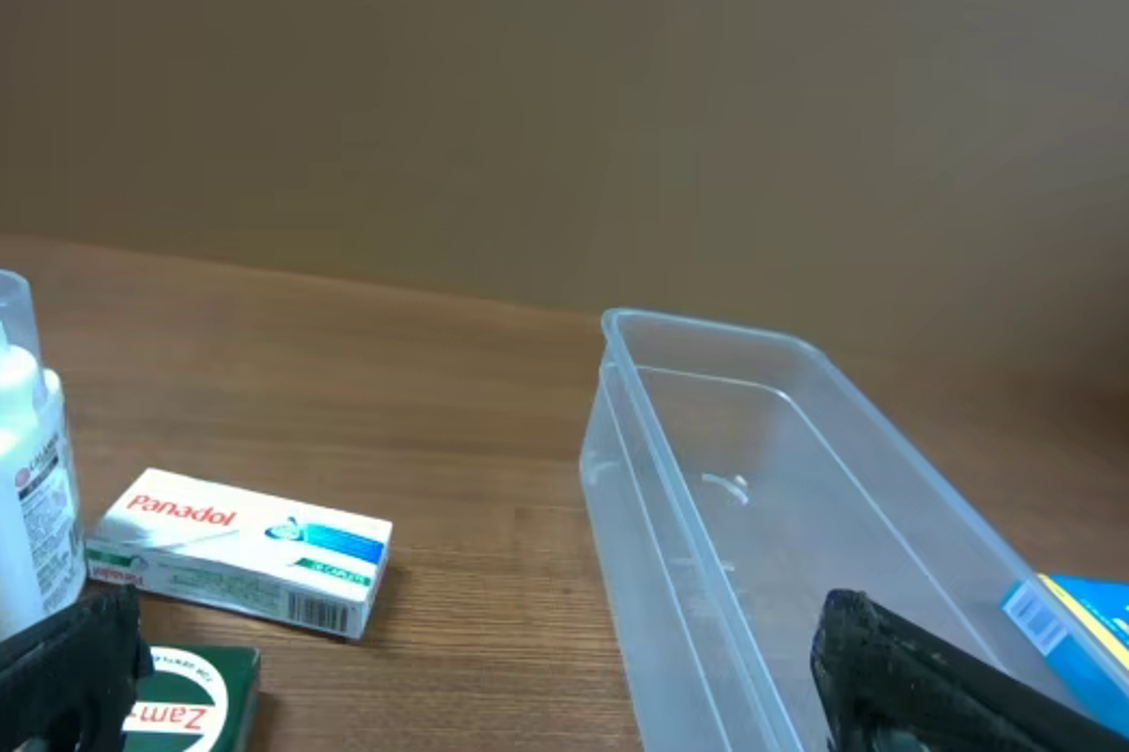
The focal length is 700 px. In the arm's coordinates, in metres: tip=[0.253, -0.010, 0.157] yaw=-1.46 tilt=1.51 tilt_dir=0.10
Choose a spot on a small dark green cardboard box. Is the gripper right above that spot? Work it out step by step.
Small dark green cardboard box: at (188, 712)
Going straight down, the gripper lands: below the picture
Gap right in the picture: about -0.070 m
Gap up in the picture: about 0.077 m
Picture right, in the arm's axes = (cos(yaw), sin(yaw)) = (cos(-1.46), sin(-1.46)) = (0.111, -0.994)
Picture up, in the arm's axes = (-sin(yaw), cos(yaw)) = (0.994, 0.111)
Move = gap right * picture right + gap up * picture up = -0.070 * (0.111, -0.994) + 0.077 * (0.994, 0.111) = (0.069, 0.078) m
Target = tip + move = (0.253, -0.010) + (0.069, 0.078) = (0.322, 0.068) m
Distance to move = sqrt(0.069^2 + 0.078^2) = 0.104 m
Lined up (within 0.02 m)? 0.104 >= 0.02, so no
